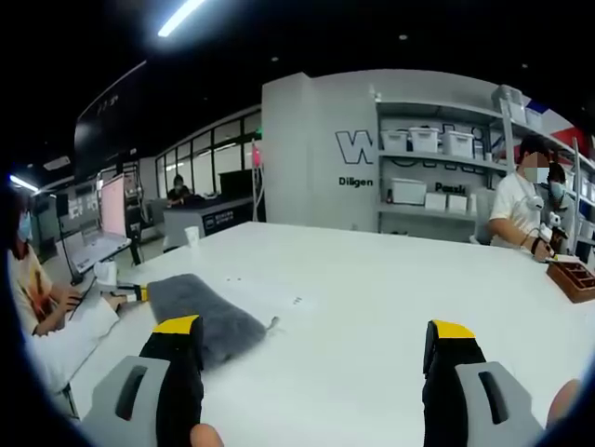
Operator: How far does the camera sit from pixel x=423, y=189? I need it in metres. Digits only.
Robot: 1.871
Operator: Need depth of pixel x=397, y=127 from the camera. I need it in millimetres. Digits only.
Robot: 2068
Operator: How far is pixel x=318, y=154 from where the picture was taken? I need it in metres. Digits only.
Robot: 2.657
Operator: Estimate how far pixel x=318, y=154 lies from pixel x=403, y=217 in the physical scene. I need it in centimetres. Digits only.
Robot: 145.5
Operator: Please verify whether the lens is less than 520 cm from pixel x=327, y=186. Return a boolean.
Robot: true
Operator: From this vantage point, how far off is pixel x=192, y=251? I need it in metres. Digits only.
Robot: 0.778
